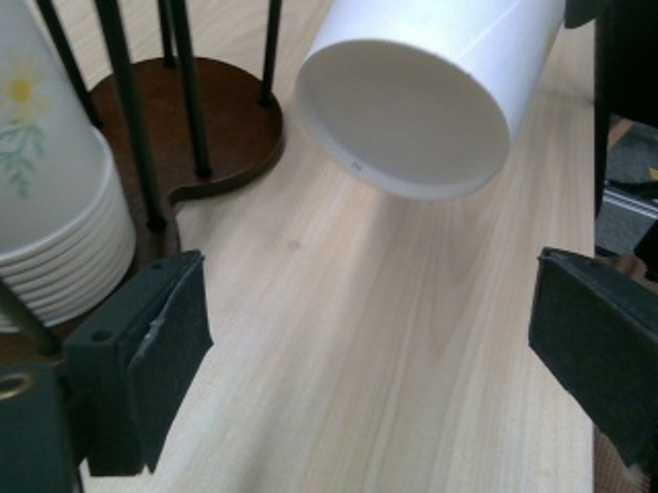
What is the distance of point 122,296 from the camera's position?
0.077 metres

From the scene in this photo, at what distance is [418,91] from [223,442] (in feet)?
0.448

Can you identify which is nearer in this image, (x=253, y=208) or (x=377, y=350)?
(x=377, y=350)

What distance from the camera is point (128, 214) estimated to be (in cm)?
17.9

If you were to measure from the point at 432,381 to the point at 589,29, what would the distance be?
0.390m

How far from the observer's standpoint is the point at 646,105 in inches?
48.91

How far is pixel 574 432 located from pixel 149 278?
0.598 ft

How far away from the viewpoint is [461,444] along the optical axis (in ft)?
0.572

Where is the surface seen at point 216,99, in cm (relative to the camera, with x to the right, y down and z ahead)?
(-6.4, -8.4, 25.2)

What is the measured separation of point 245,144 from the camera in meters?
0.235

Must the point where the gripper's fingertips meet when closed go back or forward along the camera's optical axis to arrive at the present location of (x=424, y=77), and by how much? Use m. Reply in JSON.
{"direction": "back", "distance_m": 0.021}

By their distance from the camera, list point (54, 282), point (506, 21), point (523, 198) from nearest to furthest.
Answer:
point (506, 21)
point (54, 282)
point (523, 198)

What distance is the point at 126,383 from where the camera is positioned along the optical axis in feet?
0.210

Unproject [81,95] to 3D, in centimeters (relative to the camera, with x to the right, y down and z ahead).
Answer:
(-11.7, -7.1, 20.7)

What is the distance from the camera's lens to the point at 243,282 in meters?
0.200

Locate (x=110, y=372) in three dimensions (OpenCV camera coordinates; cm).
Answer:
(-3.1, 1.8, 6.3)

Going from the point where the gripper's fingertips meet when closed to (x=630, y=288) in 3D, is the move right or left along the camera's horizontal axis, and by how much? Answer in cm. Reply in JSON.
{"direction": "right", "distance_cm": 4.3}

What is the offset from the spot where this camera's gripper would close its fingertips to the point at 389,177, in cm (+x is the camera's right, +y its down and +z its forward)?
(0.7, -2.6, 1.4)

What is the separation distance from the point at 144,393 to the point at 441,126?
0.268 feet

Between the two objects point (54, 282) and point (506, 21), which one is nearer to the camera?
point (506, 21)

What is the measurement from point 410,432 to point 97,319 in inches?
5.47

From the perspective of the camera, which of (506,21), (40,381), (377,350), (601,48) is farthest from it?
(601,48)

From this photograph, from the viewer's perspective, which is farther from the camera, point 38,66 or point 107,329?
point 38,66

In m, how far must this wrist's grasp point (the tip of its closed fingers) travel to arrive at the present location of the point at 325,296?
0.092

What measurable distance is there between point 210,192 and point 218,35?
149 millimetres

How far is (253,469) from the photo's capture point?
0.158 metres

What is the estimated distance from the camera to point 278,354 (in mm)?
184
